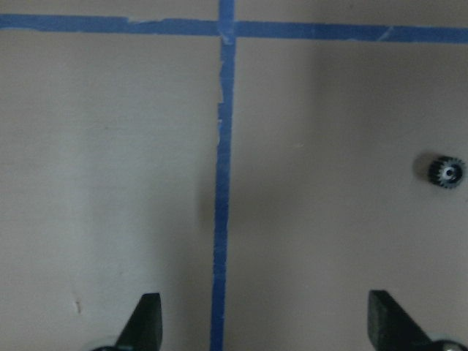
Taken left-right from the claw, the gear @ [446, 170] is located 0.13 m right.
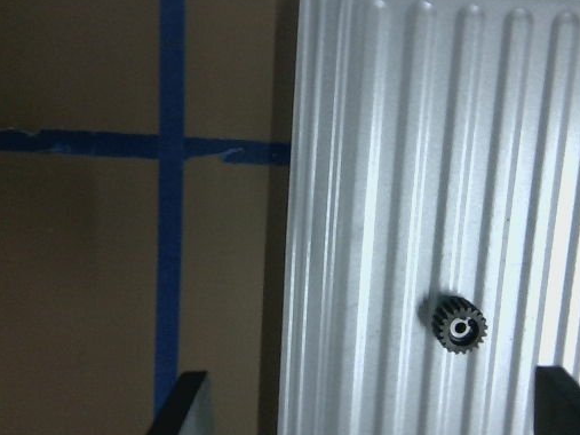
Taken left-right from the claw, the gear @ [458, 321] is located 0.04 m right.
